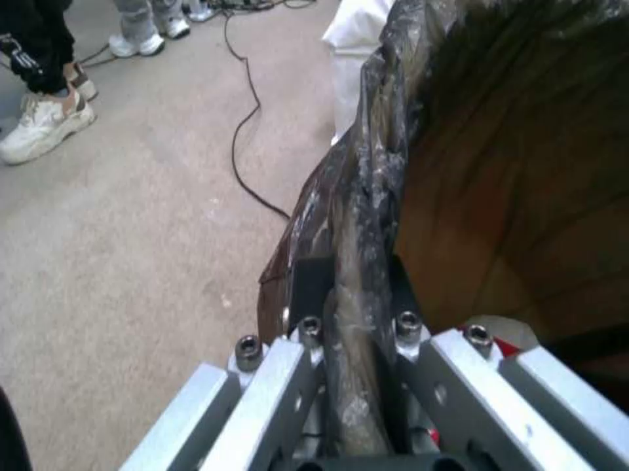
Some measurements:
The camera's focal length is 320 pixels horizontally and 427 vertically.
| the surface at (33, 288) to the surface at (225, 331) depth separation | 99 mm. |
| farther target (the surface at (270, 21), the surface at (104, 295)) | The surface at (270, 21). |
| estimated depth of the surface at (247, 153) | 964 mm. |
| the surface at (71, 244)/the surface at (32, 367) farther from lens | The surface at (71, 244). |
